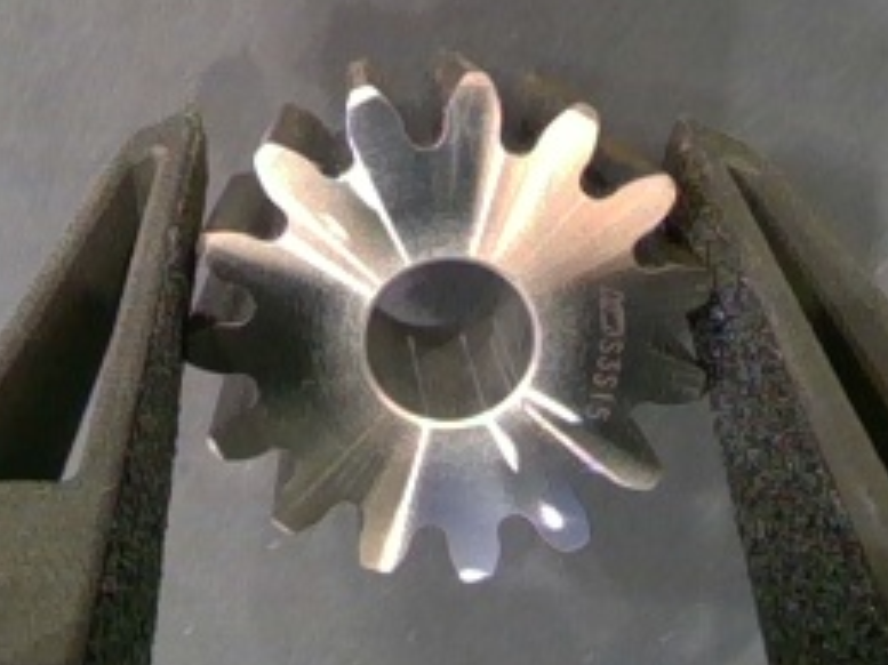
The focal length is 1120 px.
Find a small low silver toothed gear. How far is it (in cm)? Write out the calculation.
Location: (457, 337)
Edges: (361, 506), (538, 135)
Span in the image = √((538 − 361)² + (506 − 135)²) = 411 px
Physical span ≈ 4.0 cm
Depth = focal length × physical span / span in the image = 1120 × 4.0 / 411 = 10.9 cm
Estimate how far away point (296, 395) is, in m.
0.108
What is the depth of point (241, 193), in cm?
11.9
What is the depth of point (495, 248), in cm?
10.6
